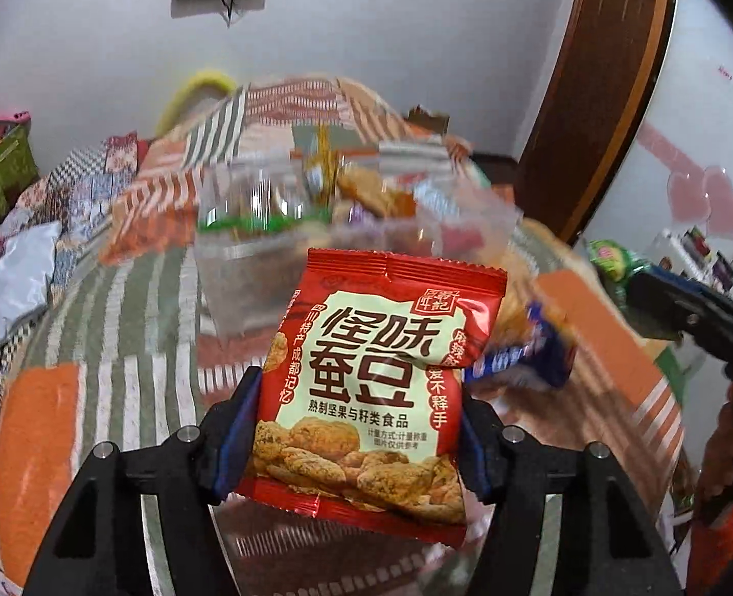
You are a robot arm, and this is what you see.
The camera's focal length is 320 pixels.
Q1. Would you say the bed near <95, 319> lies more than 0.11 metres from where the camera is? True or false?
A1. true

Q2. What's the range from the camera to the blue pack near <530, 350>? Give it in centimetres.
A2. The depth is 18.3 centimetres.

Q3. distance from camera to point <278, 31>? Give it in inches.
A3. 38.5 inches or so.

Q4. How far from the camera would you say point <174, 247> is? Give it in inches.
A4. The camera is 10.3 inches from point <174, 247>.

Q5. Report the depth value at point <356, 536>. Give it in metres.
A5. Depth: 0.132 metres.

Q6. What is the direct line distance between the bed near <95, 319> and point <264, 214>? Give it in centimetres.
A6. It's about 17.2 centimetres.

